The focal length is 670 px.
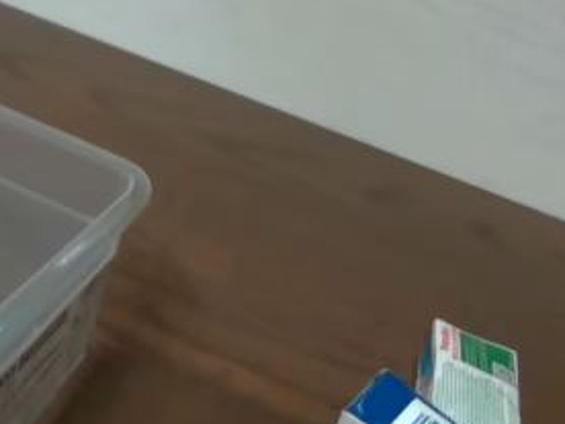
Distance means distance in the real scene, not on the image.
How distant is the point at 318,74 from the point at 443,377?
1.042ft

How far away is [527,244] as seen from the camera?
546 mm

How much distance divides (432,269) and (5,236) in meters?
0.29

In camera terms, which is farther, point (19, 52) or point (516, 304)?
point (19, 52)

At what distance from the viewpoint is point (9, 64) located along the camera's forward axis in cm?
53.8

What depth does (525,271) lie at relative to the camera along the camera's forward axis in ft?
1.67

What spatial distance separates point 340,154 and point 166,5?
0.667 ft

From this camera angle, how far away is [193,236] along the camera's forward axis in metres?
0.42

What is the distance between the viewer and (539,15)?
1.647 ft

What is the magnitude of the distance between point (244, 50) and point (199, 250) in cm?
24.2

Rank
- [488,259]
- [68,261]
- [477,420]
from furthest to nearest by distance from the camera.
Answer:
1. [488,259]
2. [477,420]
3. [68,261]

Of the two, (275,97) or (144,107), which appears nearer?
(144,107)

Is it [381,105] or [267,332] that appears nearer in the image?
[267,332]

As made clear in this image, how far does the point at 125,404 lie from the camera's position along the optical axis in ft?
1.00

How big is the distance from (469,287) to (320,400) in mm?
176

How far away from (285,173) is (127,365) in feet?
0.79

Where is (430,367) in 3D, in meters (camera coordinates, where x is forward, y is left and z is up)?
(0.352, -0.079, -0.083)

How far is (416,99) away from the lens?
0.56 m

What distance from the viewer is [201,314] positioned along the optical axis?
36.8 cm

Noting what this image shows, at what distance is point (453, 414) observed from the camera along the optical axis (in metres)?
0.31

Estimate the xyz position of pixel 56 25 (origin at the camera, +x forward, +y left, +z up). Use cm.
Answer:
(62.8, 21.1, 17.5)

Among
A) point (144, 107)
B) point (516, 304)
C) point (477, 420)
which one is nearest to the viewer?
point (477, 420)

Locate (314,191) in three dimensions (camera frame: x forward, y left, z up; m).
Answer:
(0.515, -0.025, 0.016)
